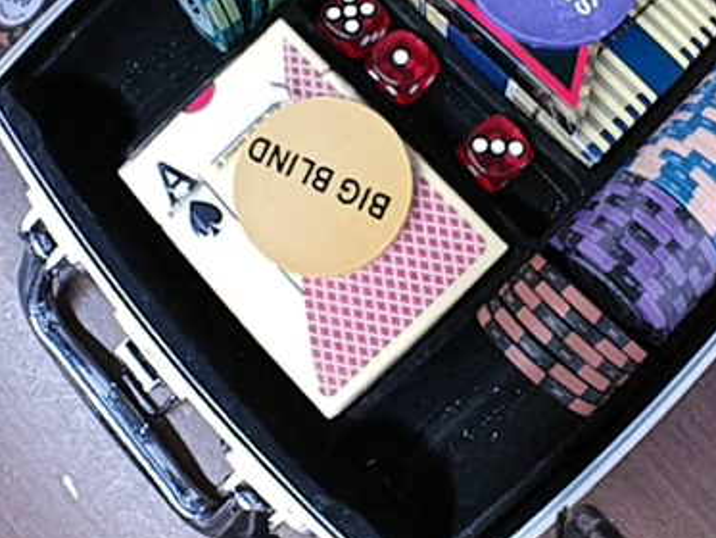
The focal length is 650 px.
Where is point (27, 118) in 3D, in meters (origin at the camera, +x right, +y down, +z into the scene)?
(-0.098, -0.041, 0.171)

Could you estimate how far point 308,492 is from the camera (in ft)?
0.51

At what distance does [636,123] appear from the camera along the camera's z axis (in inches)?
6.43

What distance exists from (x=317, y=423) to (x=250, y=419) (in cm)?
2.2

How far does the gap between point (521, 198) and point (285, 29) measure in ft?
0.27

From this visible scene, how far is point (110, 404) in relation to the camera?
19.3 cm

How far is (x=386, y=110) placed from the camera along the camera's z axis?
0.17 m

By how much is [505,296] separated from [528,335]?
1.4 centimetres

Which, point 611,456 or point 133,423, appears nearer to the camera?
point 611,456

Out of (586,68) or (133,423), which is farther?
(133,423)

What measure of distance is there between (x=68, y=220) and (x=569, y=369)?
13.6cm

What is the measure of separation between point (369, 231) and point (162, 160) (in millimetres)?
63

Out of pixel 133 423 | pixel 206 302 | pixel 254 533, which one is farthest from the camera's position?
pixel 133 423

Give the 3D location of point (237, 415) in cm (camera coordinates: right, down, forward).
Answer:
(-3.0, 3.7, 15.8)

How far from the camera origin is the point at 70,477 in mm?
201

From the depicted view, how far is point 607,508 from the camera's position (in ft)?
0.59

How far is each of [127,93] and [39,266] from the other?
64 mm

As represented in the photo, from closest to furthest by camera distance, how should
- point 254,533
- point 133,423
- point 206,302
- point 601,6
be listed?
1. point 254,533
2. point 601,6
3. point 206,302
4. point 133,423

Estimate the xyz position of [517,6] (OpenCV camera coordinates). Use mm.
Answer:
(40, -66, 151)

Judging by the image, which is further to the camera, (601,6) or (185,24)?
(185,24)

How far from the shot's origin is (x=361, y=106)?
16.5cm

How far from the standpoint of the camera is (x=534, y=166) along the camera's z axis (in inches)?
7.15

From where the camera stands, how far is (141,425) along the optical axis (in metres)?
0.19
